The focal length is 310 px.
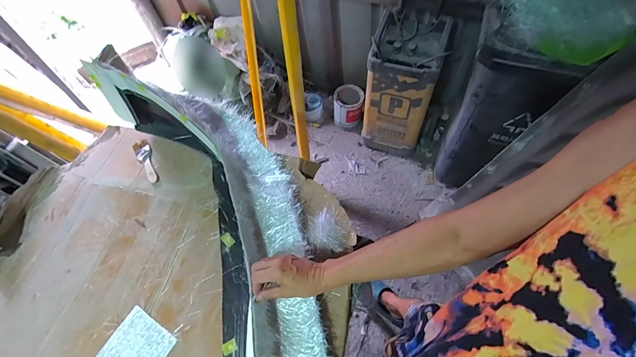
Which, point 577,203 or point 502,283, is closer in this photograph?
point 577,203

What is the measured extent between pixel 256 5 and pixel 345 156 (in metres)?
0.922

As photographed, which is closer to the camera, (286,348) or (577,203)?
(577,203)

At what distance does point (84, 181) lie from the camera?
31.01 inches

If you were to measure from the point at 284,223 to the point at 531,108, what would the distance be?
917 millimetres

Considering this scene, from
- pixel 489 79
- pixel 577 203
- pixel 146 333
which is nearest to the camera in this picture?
pixel 577 203

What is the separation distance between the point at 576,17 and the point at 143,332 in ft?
4.146

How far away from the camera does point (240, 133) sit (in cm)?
72.8

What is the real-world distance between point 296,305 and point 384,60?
104.5 centimetres

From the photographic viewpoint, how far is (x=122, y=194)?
750 mm

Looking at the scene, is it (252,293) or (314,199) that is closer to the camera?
(252,293)

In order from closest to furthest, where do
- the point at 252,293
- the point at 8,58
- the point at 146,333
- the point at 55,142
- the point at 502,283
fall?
the point at 502,283 < the point at 252,293 < the point at 146,333 < the point at 55,142 < the point at 8,58

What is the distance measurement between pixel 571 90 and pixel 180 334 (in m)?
1.155

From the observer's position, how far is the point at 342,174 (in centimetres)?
165.0

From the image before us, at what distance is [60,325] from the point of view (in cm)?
64.0

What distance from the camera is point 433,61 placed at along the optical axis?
122.2cm

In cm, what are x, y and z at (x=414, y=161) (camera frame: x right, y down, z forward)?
(52.3, -9.3, 165.1)

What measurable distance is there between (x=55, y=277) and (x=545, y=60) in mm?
1336

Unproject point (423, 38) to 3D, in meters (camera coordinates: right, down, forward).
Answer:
(0.445, -0.591, 1.292)

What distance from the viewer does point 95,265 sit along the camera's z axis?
693 mm

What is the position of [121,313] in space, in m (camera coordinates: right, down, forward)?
(-0.412, 0.282, 0.641)

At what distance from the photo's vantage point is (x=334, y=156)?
169.7cm

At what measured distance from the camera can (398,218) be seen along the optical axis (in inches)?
59.25
